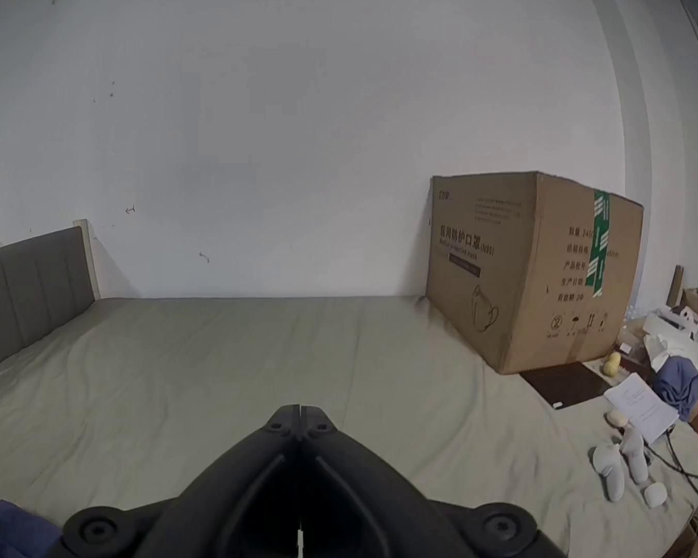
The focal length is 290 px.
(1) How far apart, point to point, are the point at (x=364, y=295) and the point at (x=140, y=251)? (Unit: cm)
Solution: ~99 cm
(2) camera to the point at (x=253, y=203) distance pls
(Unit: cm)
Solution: ~106 cm
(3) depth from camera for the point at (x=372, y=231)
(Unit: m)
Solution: ~1.16 m
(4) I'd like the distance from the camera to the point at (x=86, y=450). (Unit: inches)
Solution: ~12 in
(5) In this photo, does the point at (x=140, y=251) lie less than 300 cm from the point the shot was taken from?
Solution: yes
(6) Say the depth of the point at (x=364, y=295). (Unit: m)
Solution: ~1.20 m
